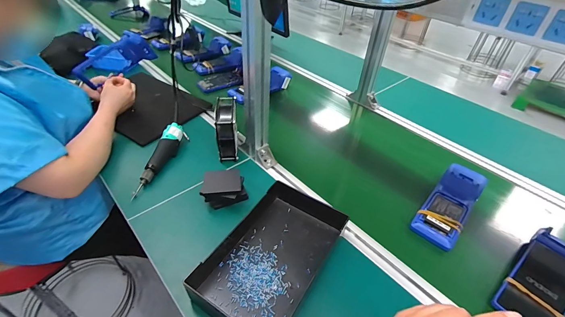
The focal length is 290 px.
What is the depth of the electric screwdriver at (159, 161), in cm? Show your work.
Edges: (186, 133), (131, 199)
True size parallel to the image plane ≈ 19.7 cm
Apparent size = √((186 − 131)² + (199 − 133)²) = 86 px
Depth = focal length × true size ÷ apparent size = 290 × 19.7 ÷ 86 = 66.4 cm
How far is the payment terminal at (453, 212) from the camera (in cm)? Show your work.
Edges: (470, 169), (428, 241)
True size parallel to the image plane ≈ 17.6 cm
Apparent size = √((470 − 428)² + (241 − 169)²) = 83 px
Depth = focal length × true size ÷ apparent size = 290 × 17.6 ÷ 83 = 61.5 cm
